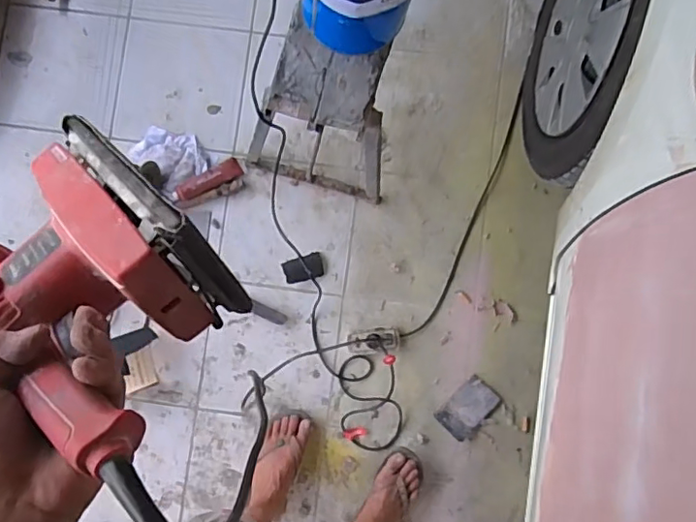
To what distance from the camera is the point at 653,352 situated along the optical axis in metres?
0.708

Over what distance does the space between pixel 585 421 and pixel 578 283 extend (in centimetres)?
23.4

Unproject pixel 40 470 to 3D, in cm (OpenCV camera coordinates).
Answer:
(-17.5, 11.9, 30.1)

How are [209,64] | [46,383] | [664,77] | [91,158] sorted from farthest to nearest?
1. [209,64]
2. [664,77]
3. [91,158]
4. [46,383]

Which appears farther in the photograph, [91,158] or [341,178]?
[341,178]

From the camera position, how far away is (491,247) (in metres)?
1.441

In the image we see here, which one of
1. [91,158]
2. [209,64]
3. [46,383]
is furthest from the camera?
[209,64]

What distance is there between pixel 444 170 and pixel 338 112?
0.587 metres

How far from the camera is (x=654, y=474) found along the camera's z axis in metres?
0.663

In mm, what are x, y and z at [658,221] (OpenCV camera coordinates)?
(387, -48, 767)

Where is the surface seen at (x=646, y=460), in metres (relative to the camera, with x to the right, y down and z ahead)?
(0.337, 0.230, 0.682)

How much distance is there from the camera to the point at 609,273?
85.5 cm

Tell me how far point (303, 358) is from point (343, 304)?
164 mm

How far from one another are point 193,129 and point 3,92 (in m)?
0.481

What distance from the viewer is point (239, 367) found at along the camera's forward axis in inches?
53.22

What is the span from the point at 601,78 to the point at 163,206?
985 mm

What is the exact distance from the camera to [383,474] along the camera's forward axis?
1.276 metres

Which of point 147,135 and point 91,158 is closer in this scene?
point 91,158

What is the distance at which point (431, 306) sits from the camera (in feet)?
4.612

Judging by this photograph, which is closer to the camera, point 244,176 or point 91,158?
point 91,158

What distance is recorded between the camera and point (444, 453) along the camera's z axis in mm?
1357

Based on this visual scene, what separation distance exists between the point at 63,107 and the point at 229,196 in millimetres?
468

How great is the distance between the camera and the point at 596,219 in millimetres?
944
